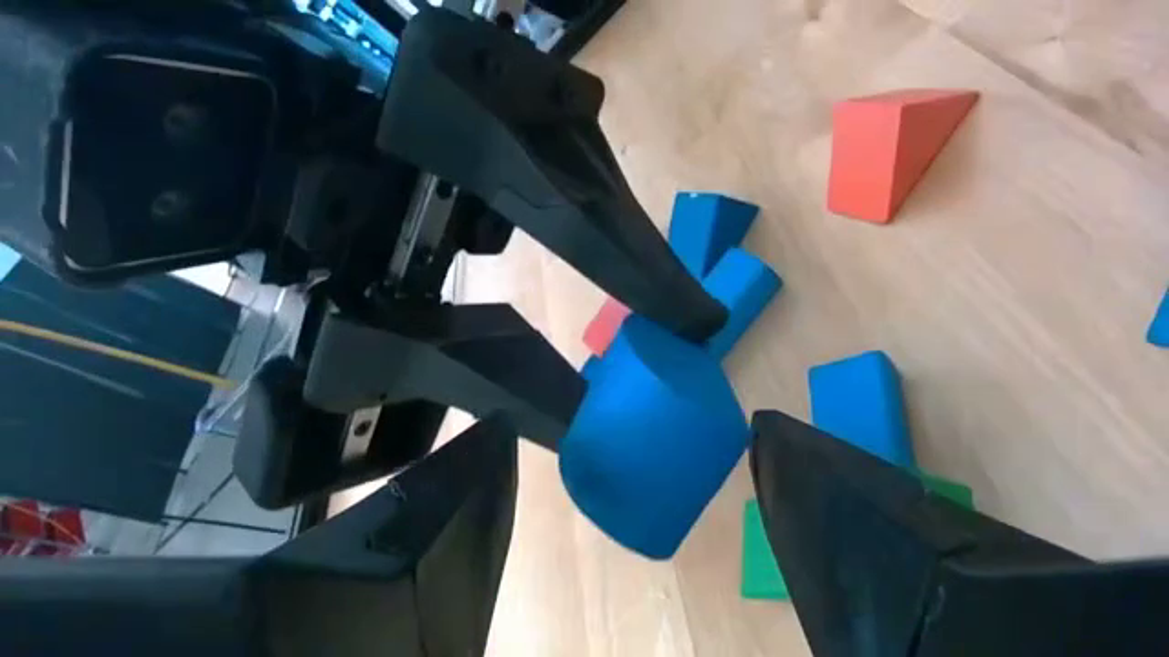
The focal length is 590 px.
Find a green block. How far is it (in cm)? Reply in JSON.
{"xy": [764, 586], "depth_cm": 17.2}
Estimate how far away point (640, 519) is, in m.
0.097
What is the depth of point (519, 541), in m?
0.288
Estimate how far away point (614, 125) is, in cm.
40.7
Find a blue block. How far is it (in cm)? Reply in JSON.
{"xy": [713, 218], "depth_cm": 25.8}
